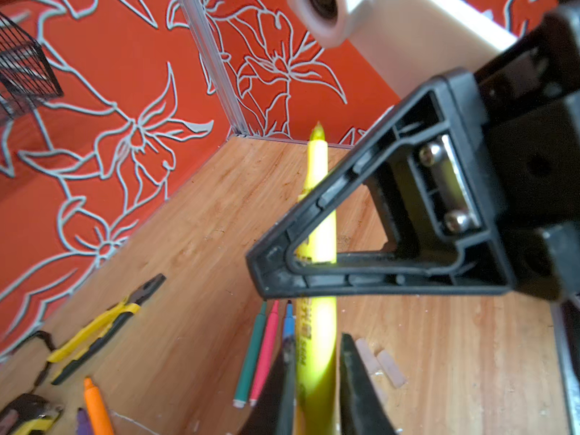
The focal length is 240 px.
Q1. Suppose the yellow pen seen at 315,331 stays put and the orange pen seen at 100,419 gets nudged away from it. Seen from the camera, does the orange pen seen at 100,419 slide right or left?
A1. left

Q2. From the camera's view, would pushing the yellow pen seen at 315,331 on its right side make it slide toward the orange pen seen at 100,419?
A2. yes

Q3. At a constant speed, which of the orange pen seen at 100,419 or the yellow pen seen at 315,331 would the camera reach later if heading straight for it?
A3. the orange pen

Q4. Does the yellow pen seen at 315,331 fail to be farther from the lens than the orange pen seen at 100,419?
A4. yes

